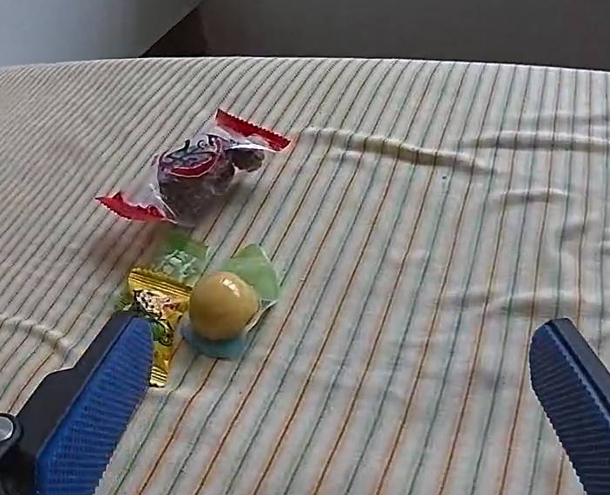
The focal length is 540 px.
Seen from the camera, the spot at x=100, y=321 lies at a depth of 219 mm.
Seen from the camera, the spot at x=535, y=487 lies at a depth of 140 mm.
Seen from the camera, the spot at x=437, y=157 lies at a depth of 244 mm.
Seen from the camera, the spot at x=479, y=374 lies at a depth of 173 mm.
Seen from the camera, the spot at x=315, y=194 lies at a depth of 247 mm.
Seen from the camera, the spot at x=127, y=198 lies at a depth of 270 mm.
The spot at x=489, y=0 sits 612 mm from the camera.
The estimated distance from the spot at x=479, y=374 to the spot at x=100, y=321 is 154 mm.
